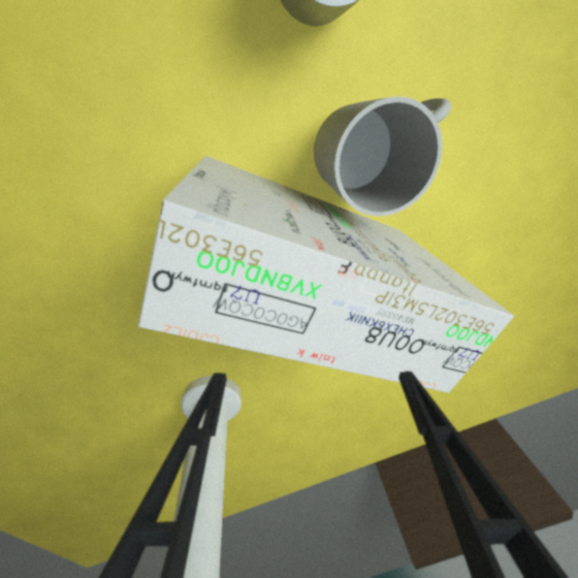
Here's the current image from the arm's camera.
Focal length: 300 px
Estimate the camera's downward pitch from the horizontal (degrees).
59
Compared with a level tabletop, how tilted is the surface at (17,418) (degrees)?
0
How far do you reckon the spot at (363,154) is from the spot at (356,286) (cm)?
20.0
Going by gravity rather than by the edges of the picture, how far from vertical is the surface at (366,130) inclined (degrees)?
90
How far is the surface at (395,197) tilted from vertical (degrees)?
0
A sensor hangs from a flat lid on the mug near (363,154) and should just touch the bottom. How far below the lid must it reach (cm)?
9.0
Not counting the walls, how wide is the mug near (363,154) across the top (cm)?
8.1
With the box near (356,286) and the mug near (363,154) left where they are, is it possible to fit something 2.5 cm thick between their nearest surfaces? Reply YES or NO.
NO
